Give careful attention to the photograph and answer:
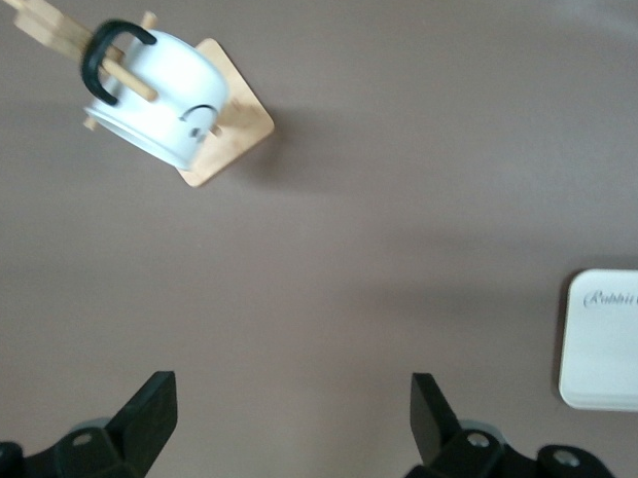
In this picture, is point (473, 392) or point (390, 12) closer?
point (390, 12)

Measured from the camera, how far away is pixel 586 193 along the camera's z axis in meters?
0.591

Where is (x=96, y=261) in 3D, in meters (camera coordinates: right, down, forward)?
(-0.360, 0.037, 0.639)

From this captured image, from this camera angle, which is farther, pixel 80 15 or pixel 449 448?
pixel 80 15

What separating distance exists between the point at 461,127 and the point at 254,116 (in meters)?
0.307

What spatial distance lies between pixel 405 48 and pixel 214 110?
0.353 m

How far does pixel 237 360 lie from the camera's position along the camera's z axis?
646 millimetres

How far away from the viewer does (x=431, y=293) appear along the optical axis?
2.030ft

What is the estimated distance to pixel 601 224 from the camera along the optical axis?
595mm

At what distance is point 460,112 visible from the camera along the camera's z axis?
58.7 cm

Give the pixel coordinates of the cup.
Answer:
(163, 96)

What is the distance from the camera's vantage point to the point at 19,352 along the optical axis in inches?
26.09

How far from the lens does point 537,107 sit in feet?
1.907

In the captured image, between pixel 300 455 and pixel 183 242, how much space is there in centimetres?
40.4

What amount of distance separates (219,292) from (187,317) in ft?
0.223

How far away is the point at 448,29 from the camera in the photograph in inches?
22.68

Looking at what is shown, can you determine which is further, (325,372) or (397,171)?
(325,372)

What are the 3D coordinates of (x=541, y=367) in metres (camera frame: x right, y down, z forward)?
(0.353, 0.204, 0.623)
